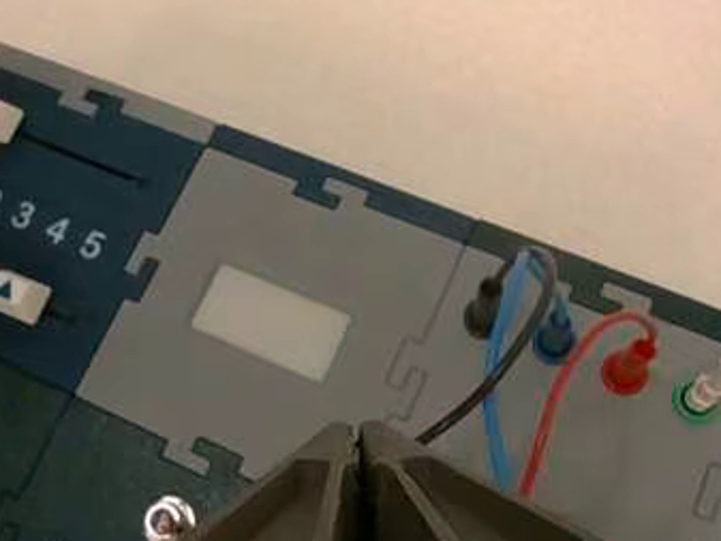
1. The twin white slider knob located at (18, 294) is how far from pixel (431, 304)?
I'd say 5.4 inches.
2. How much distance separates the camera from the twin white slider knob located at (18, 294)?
About 11.6 inches from the camera.
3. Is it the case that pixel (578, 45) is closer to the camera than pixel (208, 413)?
No.
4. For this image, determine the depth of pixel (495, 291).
Depth: 11.3 inches.
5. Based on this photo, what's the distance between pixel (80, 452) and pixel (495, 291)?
Roughly 5.6 inches.
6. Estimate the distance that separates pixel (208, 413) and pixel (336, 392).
Estimated: 1.7 inches.
